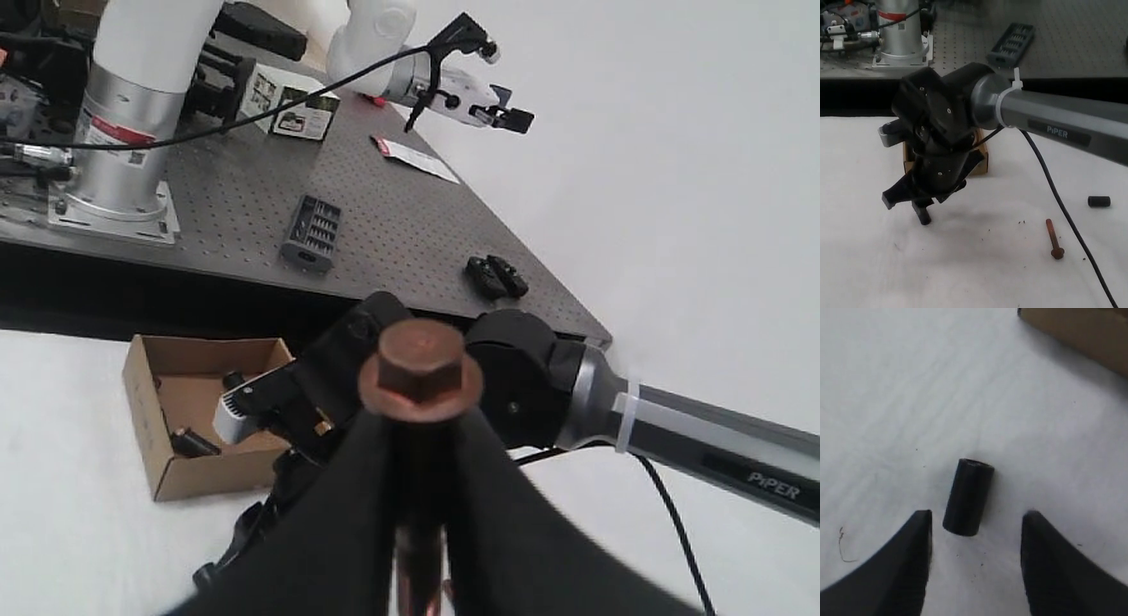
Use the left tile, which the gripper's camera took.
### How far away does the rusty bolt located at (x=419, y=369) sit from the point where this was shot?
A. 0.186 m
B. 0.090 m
B. 0.090 m

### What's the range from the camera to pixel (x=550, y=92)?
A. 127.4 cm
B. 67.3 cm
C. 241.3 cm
A. 127.4 cm

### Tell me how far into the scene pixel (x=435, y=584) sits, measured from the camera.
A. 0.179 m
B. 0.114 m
B. 0.114 m

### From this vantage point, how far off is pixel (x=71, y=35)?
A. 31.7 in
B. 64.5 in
A. 31.7 in

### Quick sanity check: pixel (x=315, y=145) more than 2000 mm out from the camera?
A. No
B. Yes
A. No

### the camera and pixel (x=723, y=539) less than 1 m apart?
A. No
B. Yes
B. Yes

